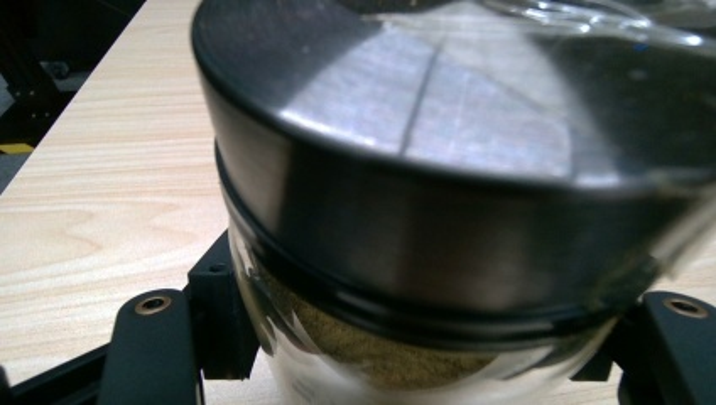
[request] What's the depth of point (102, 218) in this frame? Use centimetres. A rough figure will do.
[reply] The camera is 16 cm from point (102, 218).
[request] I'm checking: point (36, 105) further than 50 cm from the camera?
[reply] yes
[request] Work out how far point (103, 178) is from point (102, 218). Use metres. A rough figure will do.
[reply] Around 0.03 m.
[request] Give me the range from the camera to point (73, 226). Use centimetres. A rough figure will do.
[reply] Around 16 cm.
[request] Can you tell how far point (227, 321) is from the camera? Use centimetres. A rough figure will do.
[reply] Looks like 7 cm.
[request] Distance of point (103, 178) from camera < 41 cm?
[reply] yes
